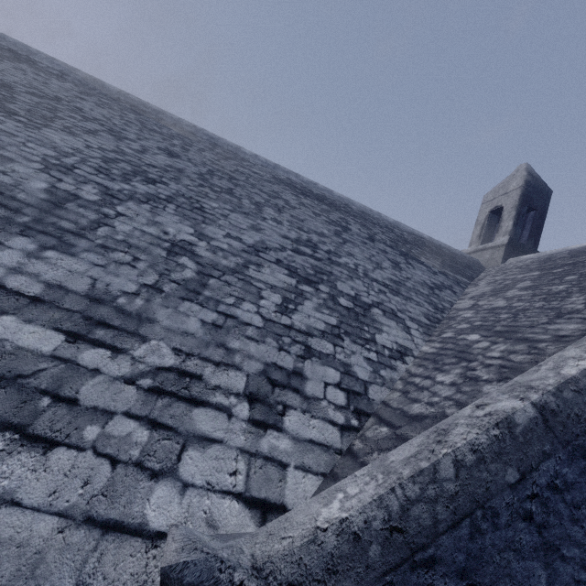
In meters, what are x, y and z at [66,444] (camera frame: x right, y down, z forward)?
(-1.50, 1.00, 1.94)

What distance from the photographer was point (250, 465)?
229cm

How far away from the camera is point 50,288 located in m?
2.72

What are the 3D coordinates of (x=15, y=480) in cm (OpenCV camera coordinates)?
(-163, 110, 172)

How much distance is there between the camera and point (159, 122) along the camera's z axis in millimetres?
7824

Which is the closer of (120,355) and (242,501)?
(242,501)

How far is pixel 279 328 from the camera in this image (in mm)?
3561

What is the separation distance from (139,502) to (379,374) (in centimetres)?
275

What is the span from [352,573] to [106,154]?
6298 mm

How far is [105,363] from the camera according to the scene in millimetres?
2426

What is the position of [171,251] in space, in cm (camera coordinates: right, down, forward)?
(-158, -54, 380)

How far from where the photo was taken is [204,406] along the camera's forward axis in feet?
8.16

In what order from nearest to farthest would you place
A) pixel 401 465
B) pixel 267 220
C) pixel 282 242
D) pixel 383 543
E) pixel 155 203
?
pixel 383 543
pixel 401 465
pixel 155 203
pixel 282 242
pixel 267 220

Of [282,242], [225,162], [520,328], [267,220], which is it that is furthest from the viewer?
[225,162]

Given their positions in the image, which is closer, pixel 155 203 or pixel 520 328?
pixel 520 328

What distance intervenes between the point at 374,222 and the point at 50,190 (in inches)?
286

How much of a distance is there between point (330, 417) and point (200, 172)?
5.47m

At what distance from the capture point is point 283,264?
15.3ft

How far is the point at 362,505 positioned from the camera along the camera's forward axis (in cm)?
167

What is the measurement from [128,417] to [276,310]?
1996 millimetres

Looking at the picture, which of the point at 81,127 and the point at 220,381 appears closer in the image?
the point at 220,381

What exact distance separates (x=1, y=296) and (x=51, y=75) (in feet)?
26.6

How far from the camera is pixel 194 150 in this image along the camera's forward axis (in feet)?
23.4
